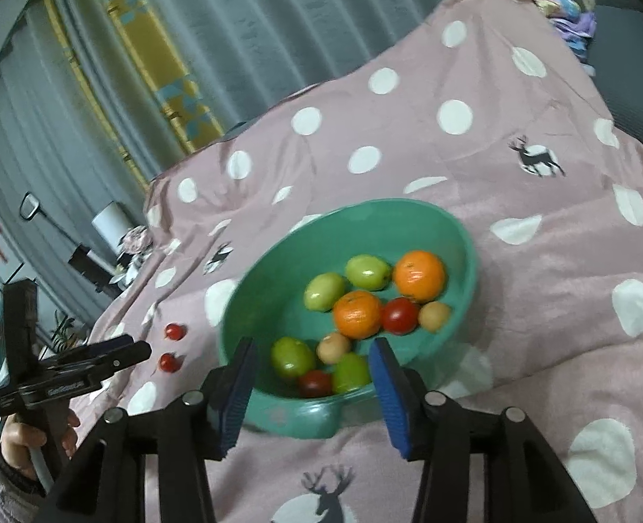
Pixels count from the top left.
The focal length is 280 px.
The depth of the soft cloth located at (543, 295) is 7 in.
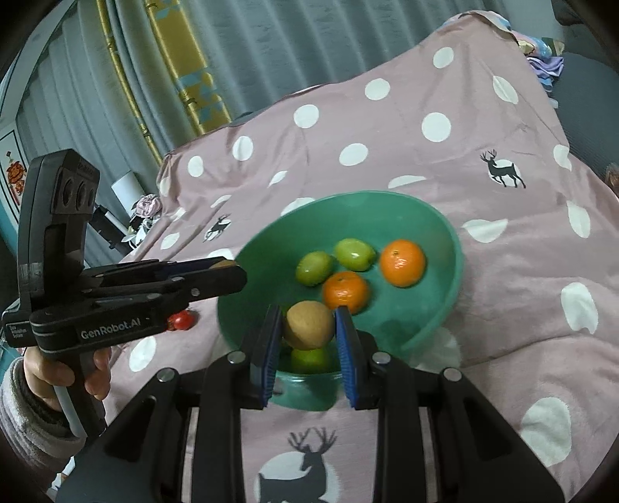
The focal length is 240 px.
The depth of the green bowl located at (445, 232) is 6 in.
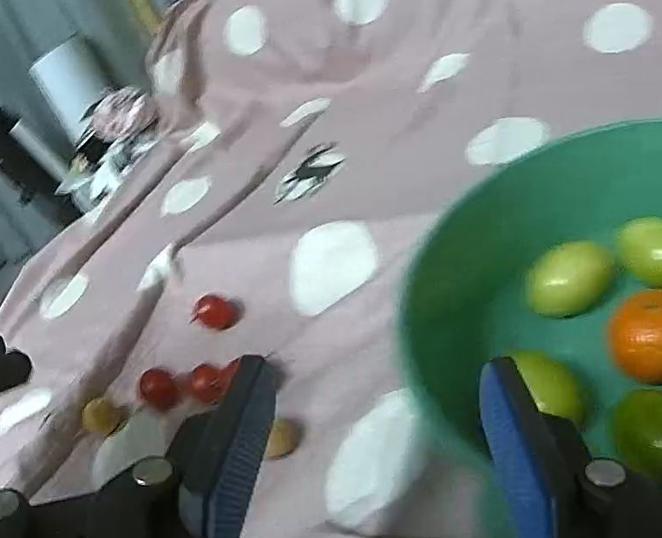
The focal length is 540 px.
The depth of pixel (18, 231) is 81 in.
